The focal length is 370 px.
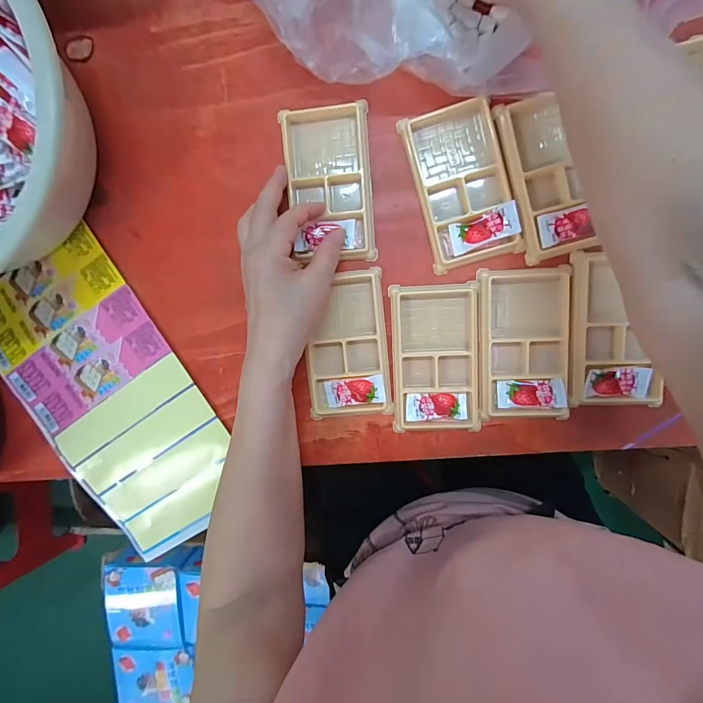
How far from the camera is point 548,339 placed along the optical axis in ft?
1.113

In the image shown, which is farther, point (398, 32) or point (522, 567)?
point (398, 32)

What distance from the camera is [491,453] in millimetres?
355

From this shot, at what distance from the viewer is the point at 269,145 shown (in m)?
0.351

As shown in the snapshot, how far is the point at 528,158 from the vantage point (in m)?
0.328

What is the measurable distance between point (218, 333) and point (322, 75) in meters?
0.250

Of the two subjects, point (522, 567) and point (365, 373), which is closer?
point (522, 567)

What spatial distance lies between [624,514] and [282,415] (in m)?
1.103

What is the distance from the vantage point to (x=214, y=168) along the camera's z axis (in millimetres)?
357

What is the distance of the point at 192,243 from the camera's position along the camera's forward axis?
36.7 centimetres

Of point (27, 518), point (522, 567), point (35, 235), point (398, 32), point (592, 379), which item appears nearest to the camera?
point (522, 567)

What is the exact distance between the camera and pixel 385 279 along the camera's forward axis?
0.350m

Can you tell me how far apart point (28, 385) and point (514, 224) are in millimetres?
504

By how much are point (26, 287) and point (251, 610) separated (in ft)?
1.244

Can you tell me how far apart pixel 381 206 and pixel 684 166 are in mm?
211

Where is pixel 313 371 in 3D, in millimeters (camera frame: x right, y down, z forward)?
(-36, 19, 353)

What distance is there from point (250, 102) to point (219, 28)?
6.9 cm

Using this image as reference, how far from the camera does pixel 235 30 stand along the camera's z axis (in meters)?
0.336

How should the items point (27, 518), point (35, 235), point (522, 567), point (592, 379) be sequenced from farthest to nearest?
point (27, 518)
point (35, 235)
point (592, 379)
point (522, 567)

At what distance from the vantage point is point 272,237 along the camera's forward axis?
289 mm

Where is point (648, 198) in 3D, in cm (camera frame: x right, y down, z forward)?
(16.8, -8.6, 20.9)

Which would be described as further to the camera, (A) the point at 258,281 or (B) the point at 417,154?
(B) the point at 417,154

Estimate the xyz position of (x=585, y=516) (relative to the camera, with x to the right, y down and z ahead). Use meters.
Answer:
(0.306, 0.215, 0.484)
